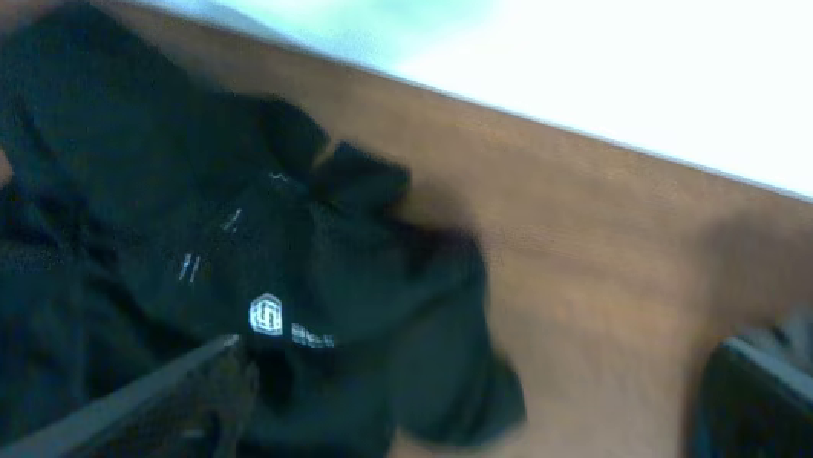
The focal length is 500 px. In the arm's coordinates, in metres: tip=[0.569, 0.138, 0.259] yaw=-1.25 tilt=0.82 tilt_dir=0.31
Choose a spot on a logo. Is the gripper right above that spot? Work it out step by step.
Logo: at (264, 307)
Where the gripper would land: (476, 379)
Error right in the image ~ -0.137 m
Error up in the image ~ 0.044 m
Image right, in the arm's axes = (cos(yaw), sin(yaw)) = (cos(-1.25), sin(-1.25)) = (0.315, -0.949)
Image up, in the arm's axes = (-sin(yaw), cos(yaw)) = (0.949, 0.315)
Move = error right * image right + error up * image up = -0.137 * (0.315, -0.949) + 0.044 * (0.949, 0.315) = (-0.001, 0.144) m
New position = tip + move = (0.569, 0.138) + (-0.001, 0.144) = (0.568, 0.282) m
Distance to move = sqrt((-0.001)**2 + 0.144**2) = 0.144 m
Lined up (within 0.02 m)? 0.144 >= 0.02, so no
